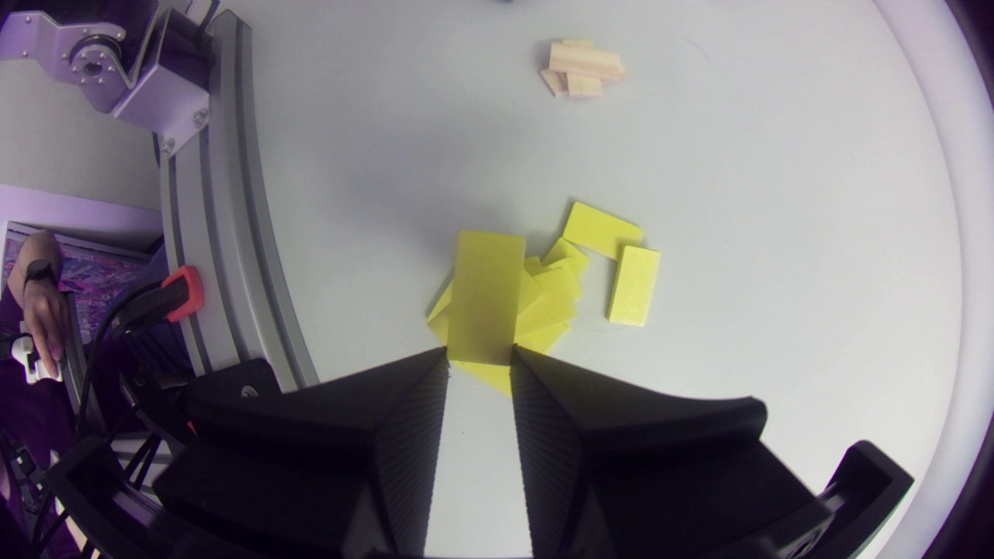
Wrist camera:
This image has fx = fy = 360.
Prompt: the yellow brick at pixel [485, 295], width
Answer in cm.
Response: I'd put it at 2.4 centimetres.

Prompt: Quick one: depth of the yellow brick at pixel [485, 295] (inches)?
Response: Approximately 5.0 inches.

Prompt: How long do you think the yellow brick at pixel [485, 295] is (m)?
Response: Maybe 0.048 metres.

